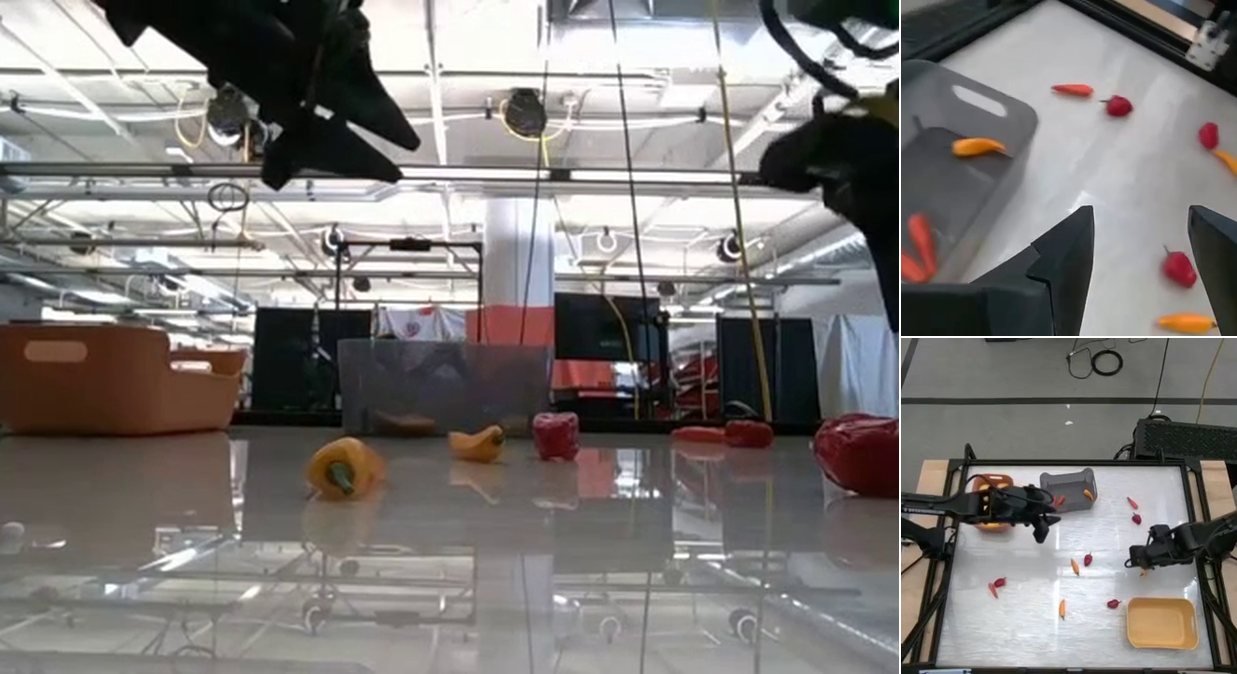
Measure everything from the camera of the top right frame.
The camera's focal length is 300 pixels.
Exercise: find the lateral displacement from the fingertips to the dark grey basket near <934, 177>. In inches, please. 7.5 inches to the left, approximately.
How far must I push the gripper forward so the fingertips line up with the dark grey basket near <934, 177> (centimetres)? Looks like 18.7 centimetres.
